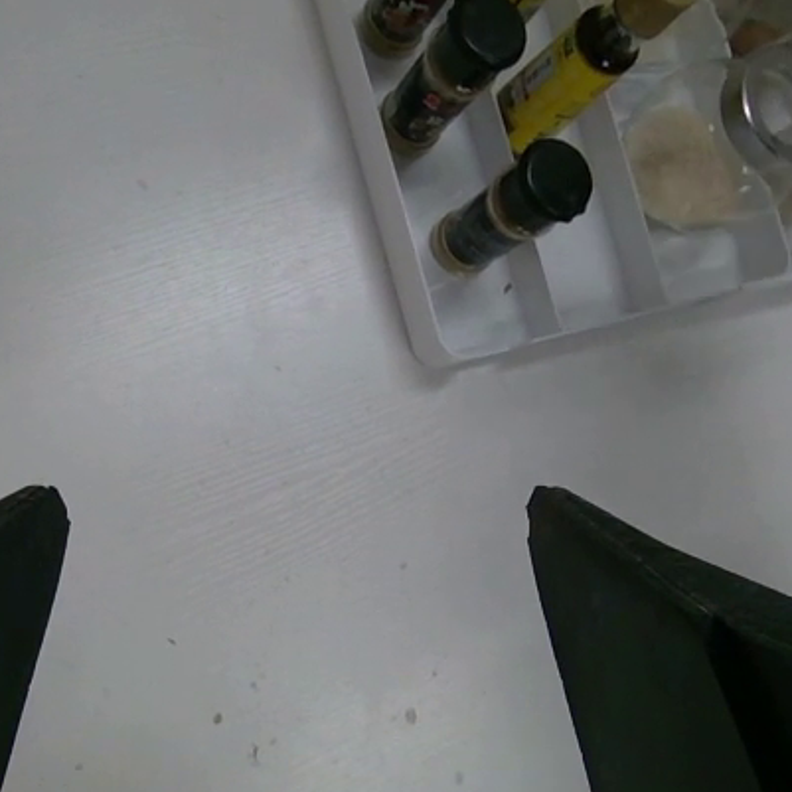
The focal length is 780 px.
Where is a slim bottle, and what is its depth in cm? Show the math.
Location: (589, 56)
Edges: (573, 24), (618, 74)
Size in pixels = √((618 − 573)² + (74 − 24)²) = 67 px
Real size ≈ 3.4 cm
Distance from the camera = focal length × real size / size in pixels = 780 × 3.4 / 67 = 39.6 cm
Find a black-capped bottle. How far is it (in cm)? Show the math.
Location: (542, 190)
Edges: (490, 185), (533, 237)
Size in pixels = √((533 − 490)² + (237 − 185)²) = 67 px
Real size ≈ 3.4 cm
Distance from the camera = focal length × real size / size in pixels = 780 × 3.4 / 67 = 39.6 cm
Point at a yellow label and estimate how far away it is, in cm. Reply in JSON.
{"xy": [546, 95], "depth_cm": 41.9}
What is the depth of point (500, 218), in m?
0.392
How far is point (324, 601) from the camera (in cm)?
42.1
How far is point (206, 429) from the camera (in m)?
0.412
